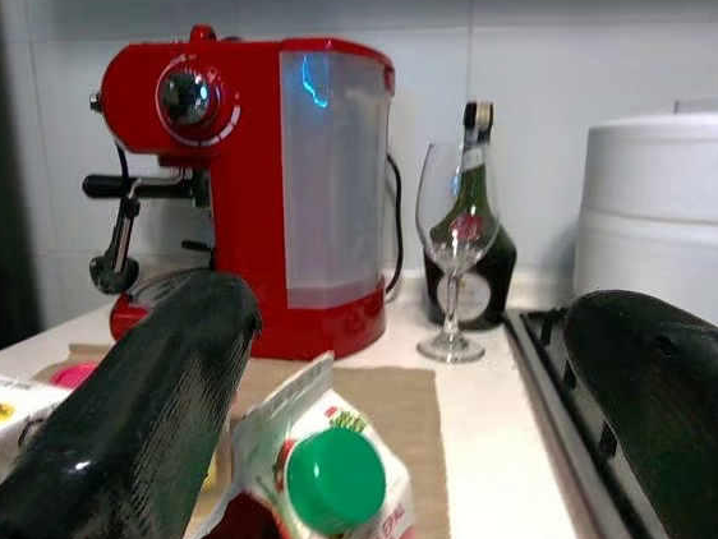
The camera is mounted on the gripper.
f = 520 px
Taking depth into account, the green screw cap at column 334, row 479 and the point at column 130, row 226 are four hundred fourteen millimetres apart.
Taking depth into account, the point at column 481, row 13 and the point at column 367, row 74 are two hundred twenty-seven millimetres apart.
Taking depth into account, the point at column 702, row 256 and the point at column 312, row 528 are three hundred forty-five millimetres apart.
Taking depth into account, the point at column 183, row 159 and the point at column 136, row 180 are sixty-eight millimetres apart.
